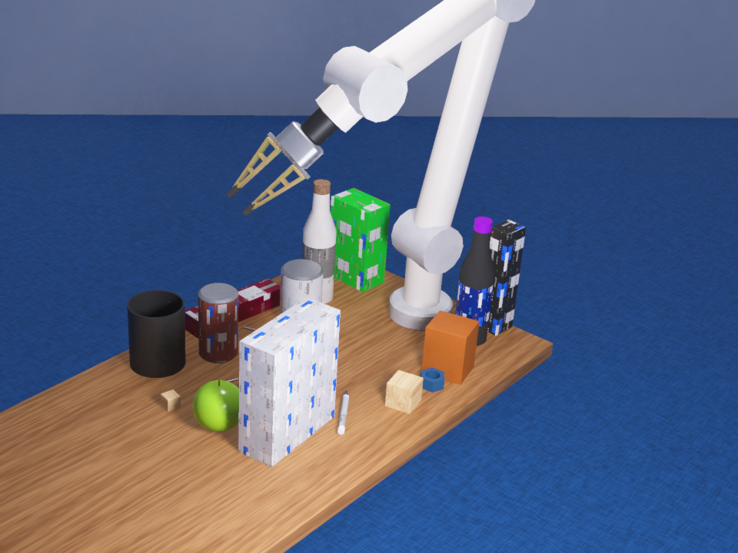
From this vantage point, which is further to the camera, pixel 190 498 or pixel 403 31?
pixel 403 31

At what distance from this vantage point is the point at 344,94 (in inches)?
67.68

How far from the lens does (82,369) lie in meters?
3.169

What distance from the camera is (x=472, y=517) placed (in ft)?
8.949

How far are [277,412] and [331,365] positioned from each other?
0.135 m

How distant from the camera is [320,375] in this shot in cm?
176.4

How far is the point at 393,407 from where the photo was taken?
6.156 ft

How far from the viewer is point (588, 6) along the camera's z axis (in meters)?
4.887

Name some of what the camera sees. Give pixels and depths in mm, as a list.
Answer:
- nut [433, 379]: 1921 mm
- can [218, 322]: 1919 mm

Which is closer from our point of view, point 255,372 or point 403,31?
point 255,372

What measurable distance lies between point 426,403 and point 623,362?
5.257ft

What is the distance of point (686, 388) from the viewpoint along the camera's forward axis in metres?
3.267

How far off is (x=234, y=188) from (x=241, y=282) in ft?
6.160

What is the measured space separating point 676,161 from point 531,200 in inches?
31.27

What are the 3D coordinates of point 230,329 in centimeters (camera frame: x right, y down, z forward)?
(-22.9, 8.7, 193.5)

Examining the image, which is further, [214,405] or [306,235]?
[306,235]

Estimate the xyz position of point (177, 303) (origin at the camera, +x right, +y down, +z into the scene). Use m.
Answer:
(-0.315, 0.045, 1.932)

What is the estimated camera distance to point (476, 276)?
1993 mm
